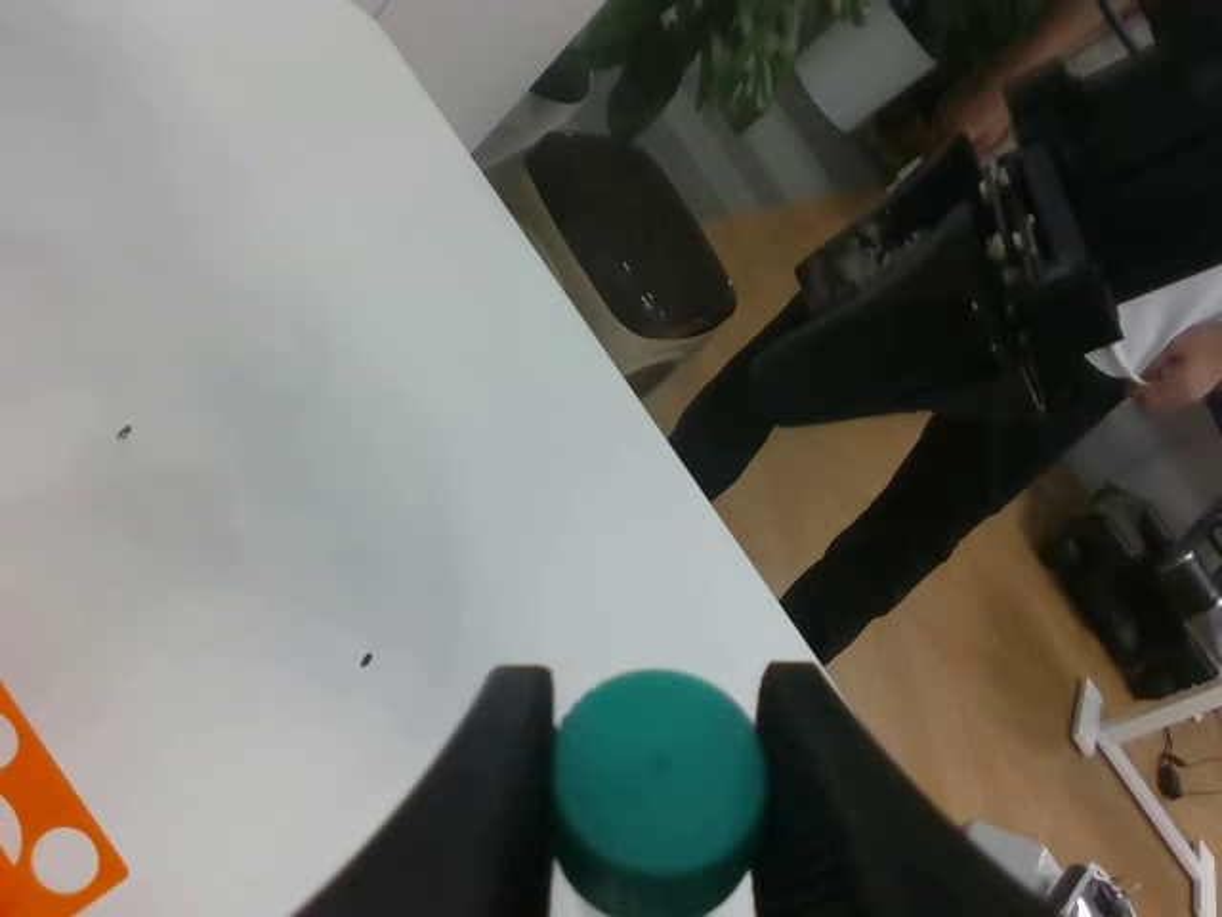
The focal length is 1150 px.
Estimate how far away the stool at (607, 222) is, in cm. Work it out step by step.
Actual size ≈ 31.3 cm
Edges: (547, 134), (694, 351)
Size in pixels = √((694 - 547)² + (351 - 134)²) = 262 px
Distance from the camera = focal length × actual size / size in pixels = 1150 × 31.3 / 262 = 137.4 cm
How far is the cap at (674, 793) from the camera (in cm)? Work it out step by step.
Actual size ≈ 1.9 cm
Edges: (554, 793), (766, 793)
Size in pixels = 766 - 554 = 212 px
Distance from the camera = focal length × actual size / size in pixels = 1150 × 1.9 / 212 = 10.3 cm
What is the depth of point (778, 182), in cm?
296.6
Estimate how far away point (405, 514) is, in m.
0.512
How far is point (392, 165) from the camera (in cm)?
65.3
